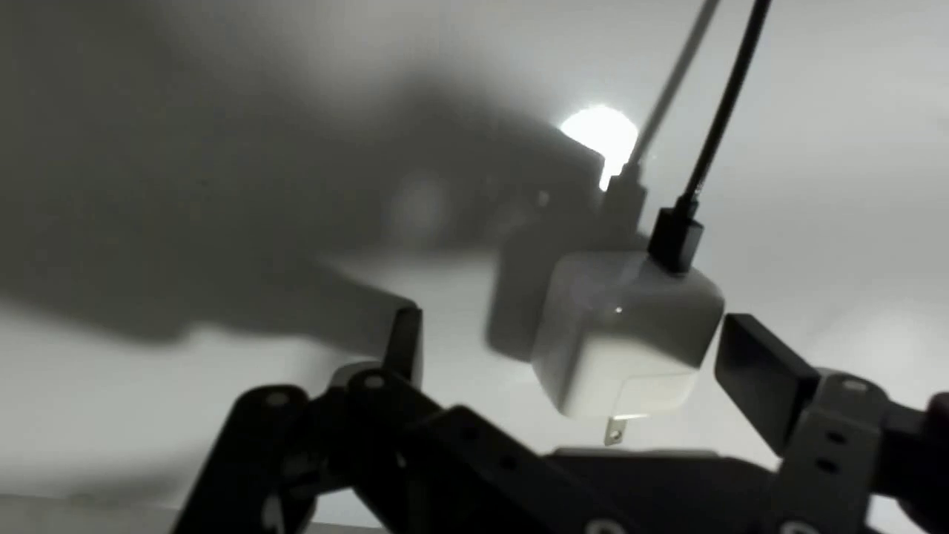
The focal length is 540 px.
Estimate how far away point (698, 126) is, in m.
0.159
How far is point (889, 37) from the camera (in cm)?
16.2
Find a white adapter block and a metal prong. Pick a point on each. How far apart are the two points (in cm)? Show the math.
White adapter block: pixel (631, 316), depth ≈ 14.9 cm
Metal prong: pixel (614, 423), depth ≈ 17.7 cm
Gap in the image plane ≈ 3.7 cm
Depth gap = 17.7 - 14.9 = 2.8 cm
Straight-line distance = √(gap in the image plane² + depth gap²) = √(3.7² + 2.8²) = 4.6 cm
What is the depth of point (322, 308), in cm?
15.4
